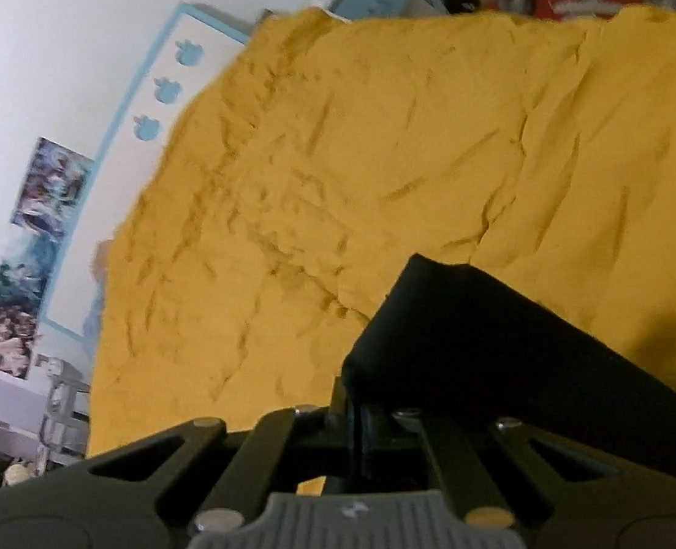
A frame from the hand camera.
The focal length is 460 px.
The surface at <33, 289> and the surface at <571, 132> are two hundred thirty centimetres apart.
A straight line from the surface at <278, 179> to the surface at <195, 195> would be fifty-five centimetres long.
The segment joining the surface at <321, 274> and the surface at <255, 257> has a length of twenty-four centimetres.
